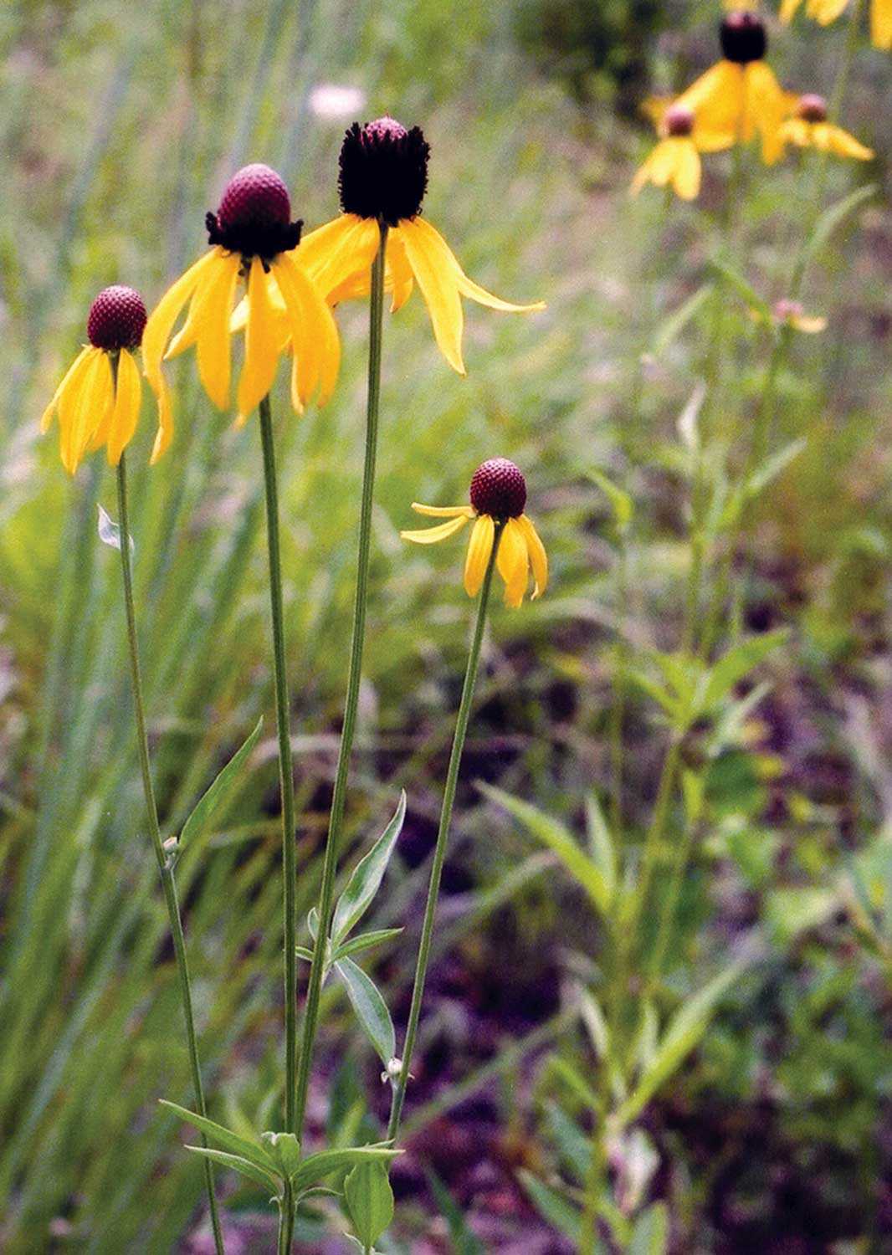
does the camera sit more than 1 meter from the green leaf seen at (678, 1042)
no
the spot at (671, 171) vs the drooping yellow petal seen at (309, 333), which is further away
spot at (671, 171)
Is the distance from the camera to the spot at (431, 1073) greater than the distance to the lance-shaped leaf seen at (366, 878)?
yes
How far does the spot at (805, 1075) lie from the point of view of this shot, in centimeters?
90.9
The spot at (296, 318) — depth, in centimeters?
37.9
